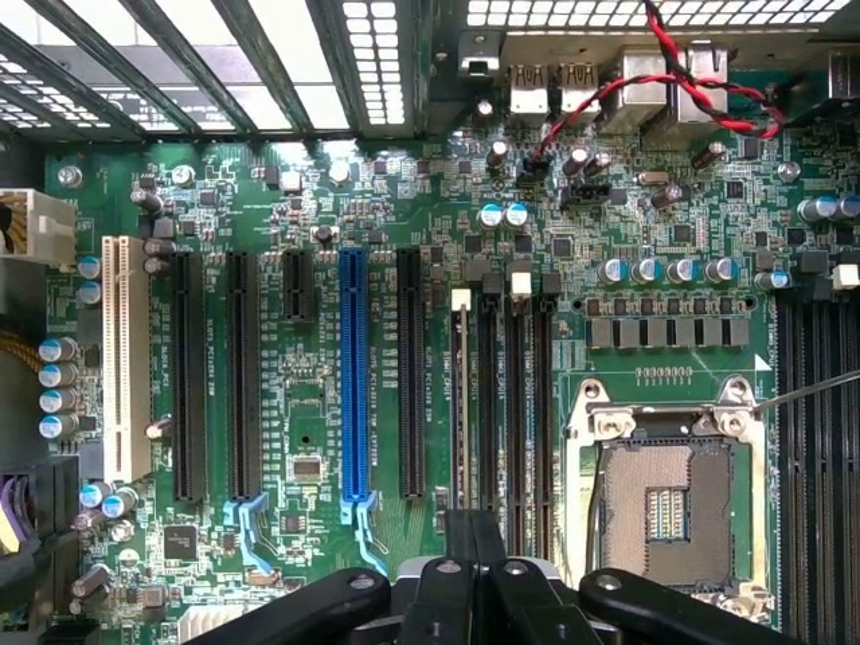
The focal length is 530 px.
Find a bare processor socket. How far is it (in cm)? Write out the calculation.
Position in the image: (668, 504)
Edge pixels: (567, 487), (763, 490)
Size in the image = sqrt((763 - 567)^2 + (490 - 487)^2) = 196 px
Real size ≈ 7.5 cm
Depth = focal length * real size / size in the image = 530 * 7.5 / 196 = 20.3 cm
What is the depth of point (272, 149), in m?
0.198
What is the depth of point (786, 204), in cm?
20.1
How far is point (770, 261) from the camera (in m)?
0.199
